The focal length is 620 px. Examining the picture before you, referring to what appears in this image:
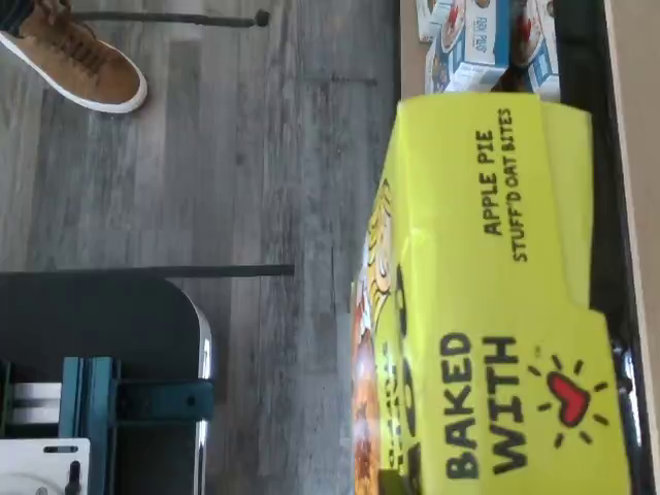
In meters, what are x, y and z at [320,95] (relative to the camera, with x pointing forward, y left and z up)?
(1.120, 0.034, 0.294)

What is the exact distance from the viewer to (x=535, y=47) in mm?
849

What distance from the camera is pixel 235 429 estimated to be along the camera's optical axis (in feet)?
3.18

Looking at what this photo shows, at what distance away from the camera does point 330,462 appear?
3.175ft

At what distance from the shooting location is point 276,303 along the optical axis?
1022 millimetres

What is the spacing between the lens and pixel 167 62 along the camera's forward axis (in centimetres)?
111.5

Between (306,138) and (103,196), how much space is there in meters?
0.36

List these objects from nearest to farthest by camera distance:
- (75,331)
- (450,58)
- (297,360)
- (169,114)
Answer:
1. (75,331)
2. (450,58)
3. (297,360)
4. (169,114)

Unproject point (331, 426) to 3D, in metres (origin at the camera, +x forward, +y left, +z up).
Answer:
(0.981, 0.012, -0.264)

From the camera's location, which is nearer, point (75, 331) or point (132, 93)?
point (75, 331)

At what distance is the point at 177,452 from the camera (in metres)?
0.64

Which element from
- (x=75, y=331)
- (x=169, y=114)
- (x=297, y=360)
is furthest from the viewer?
(x=169, y=114)

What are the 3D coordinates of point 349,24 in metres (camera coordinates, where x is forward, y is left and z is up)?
(1.160, -0.019, 0.435)

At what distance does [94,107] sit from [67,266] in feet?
0.90

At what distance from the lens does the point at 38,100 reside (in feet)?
3.54

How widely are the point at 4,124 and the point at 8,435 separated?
64.5 cm

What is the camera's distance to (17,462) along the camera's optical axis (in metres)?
0.56

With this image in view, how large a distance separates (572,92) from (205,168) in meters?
0.79

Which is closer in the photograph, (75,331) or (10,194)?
(75,331)

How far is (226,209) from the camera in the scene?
3.460 feet

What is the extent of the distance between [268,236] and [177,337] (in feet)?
1.33

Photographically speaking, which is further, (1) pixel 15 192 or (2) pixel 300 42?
(2) pixel 300 42

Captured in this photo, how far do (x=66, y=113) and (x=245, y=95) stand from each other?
0.31 metres
